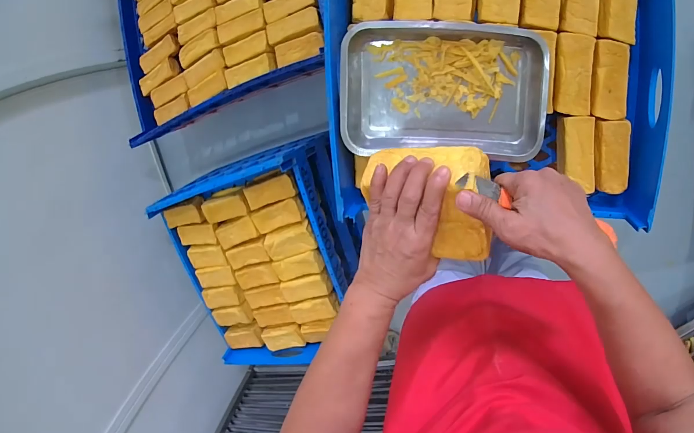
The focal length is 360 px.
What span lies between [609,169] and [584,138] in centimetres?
7.3

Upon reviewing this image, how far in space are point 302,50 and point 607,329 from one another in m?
0.78

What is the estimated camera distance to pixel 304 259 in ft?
2.83

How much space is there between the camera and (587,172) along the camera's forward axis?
500 mm

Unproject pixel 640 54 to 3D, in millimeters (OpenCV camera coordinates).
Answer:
(491, -319, 429)

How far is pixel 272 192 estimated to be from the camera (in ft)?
2.69

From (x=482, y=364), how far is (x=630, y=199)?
418 millimetres

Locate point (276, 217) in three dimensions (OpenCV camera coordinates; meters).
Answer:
(-0.167, -0.001, 0.836)

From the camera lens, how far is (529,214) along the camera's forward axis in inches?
11.24

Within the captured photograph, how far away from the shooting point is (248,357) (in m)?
1.02

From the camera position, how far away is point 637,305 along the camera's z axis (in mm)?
225

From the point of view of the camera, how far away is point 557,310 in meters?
0.48

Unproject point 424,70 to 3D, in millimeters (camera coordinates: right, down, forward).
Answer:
(109, -229, 513)

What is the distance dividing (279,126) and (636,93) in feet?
3.09

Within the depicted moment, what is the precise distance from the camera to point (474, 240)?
0.37 meters

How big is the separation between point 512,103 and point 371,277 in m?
0.35

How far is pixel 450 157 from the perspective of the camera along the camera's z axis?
356 mm
